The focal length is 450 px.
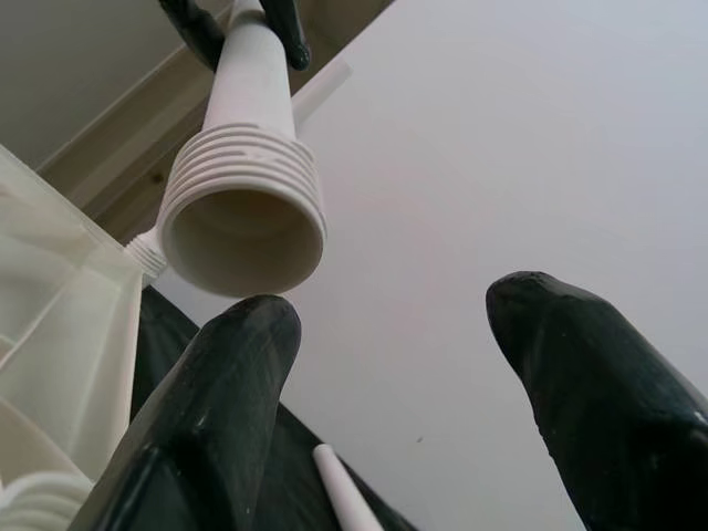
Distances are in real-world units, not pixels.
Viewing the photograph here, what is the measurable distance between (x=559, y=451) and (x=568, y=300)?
0.99 inches

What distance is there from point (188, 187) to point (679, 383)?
111 mm

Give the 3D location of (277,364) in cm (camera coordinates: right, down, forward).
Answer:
(-1.4, 1.9, 8.3)

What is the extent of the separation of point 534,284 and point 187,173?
0.092 m

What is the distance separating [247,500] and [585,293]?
0.065 m

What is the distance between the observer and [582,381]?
0.068m

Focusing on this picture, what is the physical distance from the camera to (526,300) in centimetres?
8.7

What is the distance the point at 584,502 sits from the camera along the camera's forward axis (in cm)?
7.0

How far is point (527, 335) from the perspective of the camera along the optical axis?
3.35 inches

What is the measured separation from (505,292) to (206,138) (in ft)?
0.309

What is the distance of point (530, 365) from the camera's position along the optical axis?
0.083 meters

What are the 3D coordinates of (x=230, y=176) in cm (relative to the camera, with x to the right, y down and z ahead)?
(-3.2, -2.2, 11.7)

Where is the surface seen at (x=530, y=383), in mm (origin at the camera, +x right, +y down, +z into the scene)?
(33, 23, 83)

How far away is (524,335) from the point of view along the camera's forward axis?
86 millimetres

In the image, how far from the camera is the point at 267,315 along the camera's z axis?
8.7cm

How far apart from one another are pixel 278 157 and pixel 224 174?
1.5 cm

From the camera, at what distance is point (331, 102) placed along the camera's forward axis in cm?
70.2

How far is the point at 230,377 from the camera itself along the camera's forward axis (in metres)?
0.066
